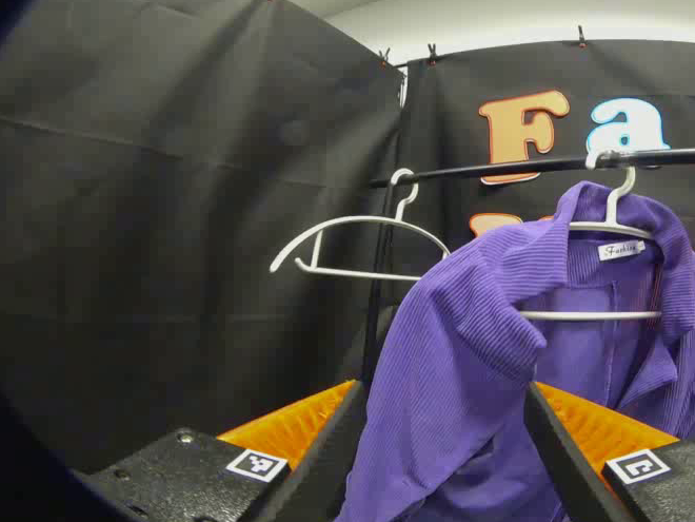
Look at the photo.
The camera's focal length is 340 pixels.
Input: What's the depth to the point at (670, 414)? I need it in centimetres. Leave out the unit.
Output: 18.0
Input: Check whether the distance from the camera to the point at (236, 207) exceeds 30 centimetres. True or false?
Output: true
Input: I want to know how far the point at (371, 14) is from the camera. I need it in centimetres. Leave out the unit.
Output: 193.4
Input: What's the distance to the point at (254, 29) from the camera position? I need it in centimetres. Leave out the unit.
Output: 71.3
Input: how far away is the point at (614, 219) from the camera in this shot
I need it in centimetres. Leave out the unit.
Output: 23.3
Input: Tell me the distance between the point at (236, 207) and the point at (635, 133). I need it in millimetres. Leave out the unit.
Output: 1017
